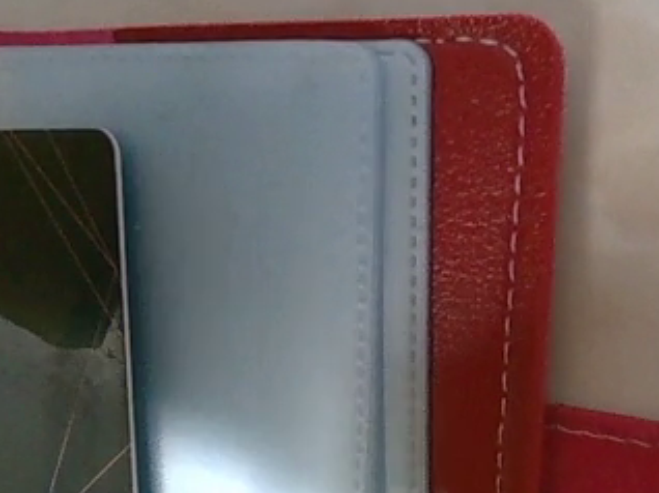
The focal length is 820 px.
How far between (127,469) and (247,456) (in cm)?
1.7

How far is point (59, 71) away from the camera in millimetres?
112

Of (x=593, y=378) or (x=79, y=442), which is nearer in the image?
(x=593, y=378)

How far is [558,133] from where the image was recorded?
0.083 meters

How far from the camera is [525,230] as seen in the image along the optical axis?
0.085 meters

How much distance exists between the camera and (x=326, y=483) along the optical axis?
95mm

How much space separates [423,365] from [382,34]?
0.122ft

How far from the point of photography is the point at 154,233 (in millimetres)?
102

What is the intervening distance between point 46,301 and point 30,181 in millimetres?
15

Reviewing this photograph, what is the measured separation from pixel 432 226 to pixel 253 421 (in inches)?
1.28

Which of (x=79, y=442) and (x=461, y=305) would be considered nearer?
(x=461, y=305)

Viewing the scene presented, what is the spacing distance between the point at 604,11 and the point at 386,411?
4.9cm

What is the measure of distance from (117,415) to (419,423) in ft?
0.129

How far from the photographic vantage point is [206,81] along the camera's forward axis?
98 mm

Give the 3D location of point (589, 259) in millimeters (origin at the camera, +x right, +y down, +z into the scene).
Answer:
(28, 1, 85)

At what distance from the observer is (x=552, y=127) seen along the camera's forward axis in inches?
3.27

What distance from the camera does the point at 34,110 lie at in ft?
0.374

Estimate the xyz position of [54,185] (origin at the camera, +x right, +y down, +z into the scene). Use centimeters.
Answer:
(-3.3, -0.7, 10.5)

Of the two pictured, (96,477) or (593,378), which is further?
(96,477)

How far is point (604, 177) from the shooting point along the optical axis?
0.274 ft

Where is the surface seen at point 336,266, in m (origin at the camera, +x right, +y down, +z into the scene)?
(0.001, 0.002, 0.092)
